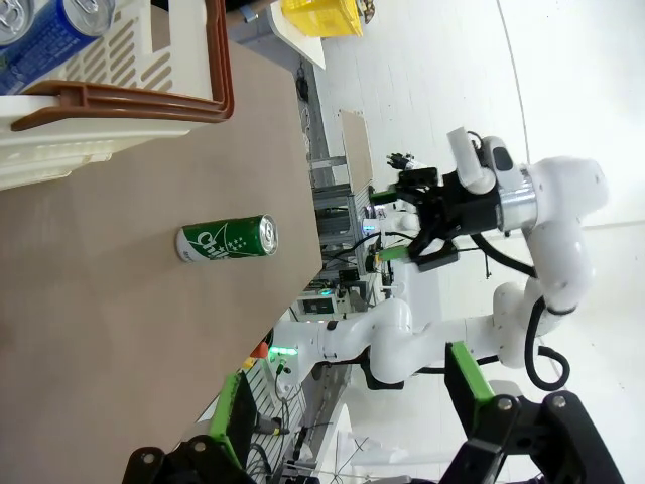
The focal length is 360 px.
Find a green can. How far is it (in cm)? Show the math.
Position in the image: (227, 239)
Edges: (224, 220), (228, 258)
Apparent span = √((228 - 224)² + (258 - 220)²) = 38 px
True span ≈ 4.9 cm
Distance = focal length × true span / apparent span = 360 × 4.9 / 38 = 46.4 cm
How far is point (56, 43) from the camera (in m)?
0.160
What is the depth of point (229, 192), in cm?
60.2
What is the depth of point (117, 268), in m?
0.356
